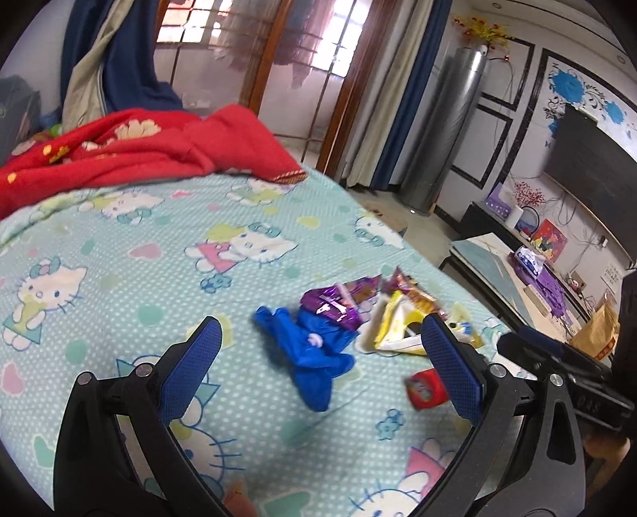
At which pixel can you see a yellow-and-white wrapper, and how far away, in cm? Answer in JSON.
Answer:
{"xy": [394, 330], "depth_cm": 20.6}

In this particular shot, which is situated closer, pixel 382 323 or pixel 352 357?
pixel 352 357

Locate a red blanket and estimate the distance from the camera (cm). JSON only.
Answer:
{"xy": [139, 155], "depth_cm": 27.9}

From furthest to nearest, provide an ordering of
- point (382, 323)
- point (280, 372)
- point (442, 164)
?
point (442, 164) → point (382, 323) → point (280, 372)

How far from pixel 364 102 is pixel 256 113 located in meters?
0.890

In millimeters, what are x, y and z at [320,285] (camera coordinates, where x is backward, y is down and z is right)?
(-250, 33, 2)

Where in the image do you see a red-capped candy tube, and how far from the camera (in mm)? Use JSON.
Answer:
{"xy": [424, 388], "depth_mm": 161}

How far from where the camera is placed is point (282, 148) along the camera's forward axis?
398 millimetres

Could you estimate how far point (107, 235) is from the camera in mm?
200

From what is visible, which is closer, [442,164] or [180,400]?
[180,400]

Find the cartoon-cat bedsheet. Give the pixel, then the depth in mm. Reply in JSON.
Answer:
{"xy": [120, 239], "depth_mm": 204}

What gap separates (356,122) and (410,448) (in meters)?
2.116

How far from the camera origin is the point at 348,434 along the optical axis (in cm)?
13.4

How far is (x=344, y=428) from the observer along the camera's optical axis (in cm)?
13.7

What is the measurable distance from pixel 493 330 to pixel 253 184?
0.437 m

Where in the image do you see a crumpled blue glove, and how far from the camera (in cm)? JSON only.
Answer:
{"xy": [315, 354], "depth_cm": 15.7}

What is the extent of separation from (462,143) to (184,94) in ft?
7.968

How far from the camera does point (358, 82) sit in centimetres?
166.8

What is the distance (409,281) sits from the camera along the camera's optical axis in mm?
272

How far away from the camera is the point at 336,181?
2131mm

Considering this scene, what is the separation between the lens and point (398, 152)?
6.697 ft

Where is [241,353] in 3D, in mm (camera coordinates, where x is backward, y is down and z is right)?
(-165, 74, -57)
